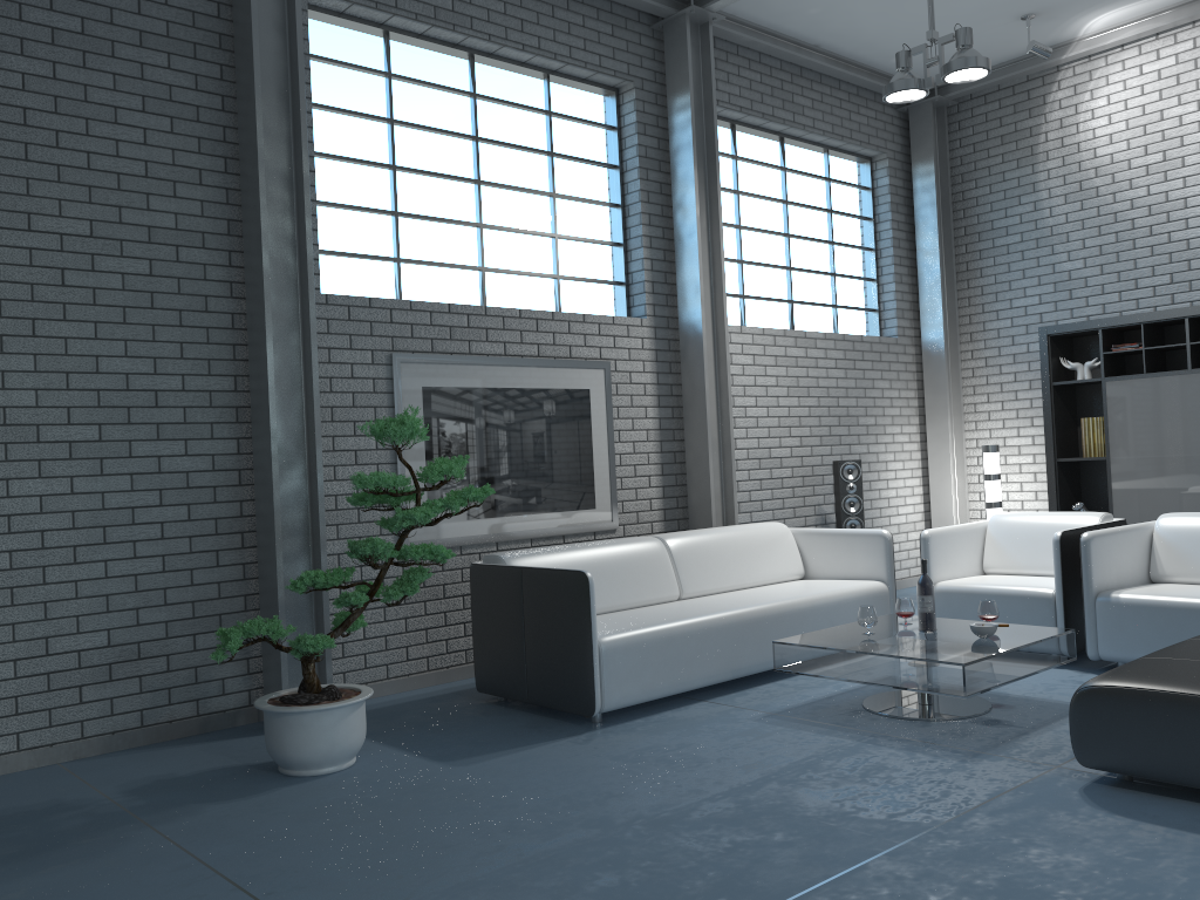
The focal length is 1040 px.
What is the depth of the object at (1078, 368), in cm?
729.5
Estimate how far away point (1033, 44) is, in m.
6.989
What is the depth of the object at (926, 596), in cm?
451.7
